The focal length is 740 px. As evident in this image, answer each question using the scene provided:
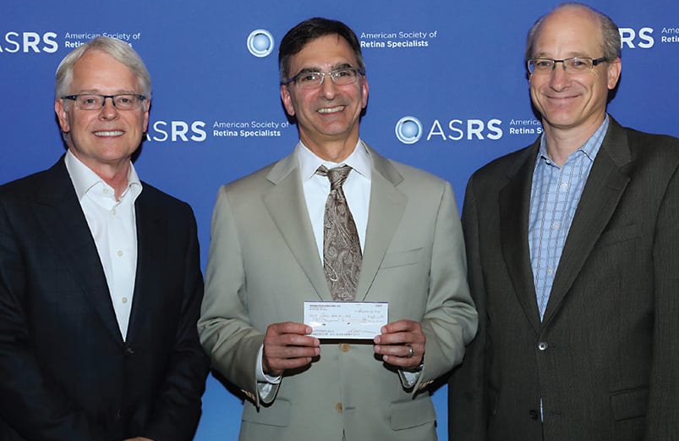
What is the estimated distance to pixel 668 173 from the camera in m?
2.80

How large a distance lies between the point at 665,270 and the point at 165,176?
248cm

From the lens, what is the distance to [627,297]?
281 centimetres

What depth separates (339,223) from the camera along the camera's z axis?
3.05 m

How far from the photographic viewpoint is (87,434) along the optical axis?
286 cm

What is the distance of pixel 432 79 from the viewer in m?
3.85

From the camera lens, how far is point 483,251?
10.3 feet

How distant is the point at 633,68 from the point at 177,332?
2647 millimetres

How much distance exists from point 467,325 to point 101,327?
148 cm

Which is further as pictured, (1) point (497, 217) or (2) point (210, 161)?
(2) point (210, 161)

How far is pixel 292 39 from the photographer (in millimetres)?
3199

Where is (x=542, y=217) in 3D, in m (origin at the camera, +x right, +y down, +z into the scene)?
(0.83, -0.01, 2.99)

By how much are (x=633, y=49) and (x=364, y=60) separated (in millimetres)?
1404

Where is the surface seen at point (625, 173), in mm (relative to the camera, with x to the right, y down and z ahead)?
(1123, -183, 2873)

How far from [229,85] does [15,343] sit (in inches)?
66.8

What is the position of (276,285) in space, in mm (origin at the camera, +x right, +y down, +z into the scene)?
(-256, 267, 3019)

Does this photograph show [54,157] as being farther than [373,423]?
Yes

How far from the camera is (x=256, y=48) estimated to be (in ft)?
12.7

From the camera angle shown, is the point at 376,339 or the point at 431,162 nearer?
the point at 376,339

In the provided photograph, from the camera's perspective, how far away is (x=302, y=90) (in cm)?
313

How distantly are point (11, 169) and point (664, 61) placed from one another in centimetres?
346
